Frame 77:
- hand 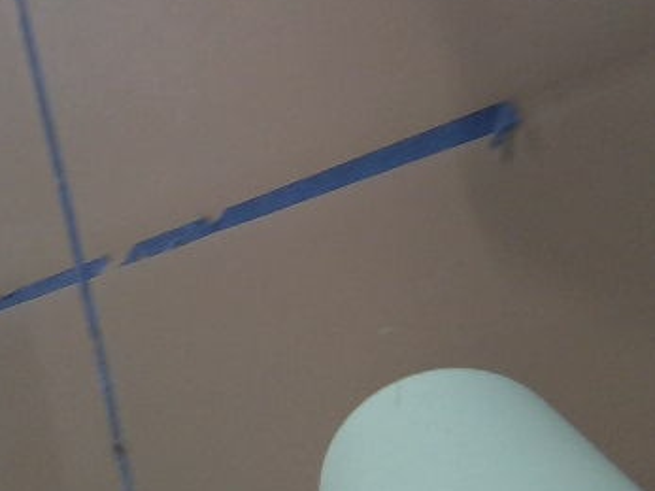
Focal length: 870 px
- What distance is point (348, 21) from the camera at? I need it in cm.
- 37.0 cm
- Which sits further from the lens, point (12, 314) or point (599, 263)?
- Point (12, 314)
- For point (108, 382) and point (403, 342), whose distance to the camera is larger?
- Point (108, 382)
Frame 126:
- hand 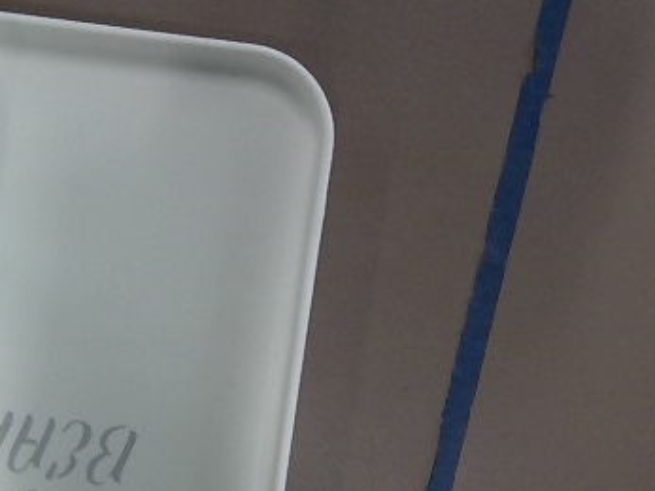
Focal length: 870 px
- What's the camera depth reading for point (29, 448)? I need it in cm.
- 33.0 cm
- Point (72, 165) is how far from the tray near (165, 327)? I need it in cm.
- 7.1 cm
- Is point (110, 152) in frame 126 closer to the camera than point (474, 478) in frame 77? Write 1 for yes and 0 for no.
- 0
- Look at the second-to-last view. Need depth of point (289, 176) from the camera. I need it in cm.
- 40.4 cm
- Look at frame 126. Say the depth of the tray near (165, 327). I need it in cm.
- 32.7 cm
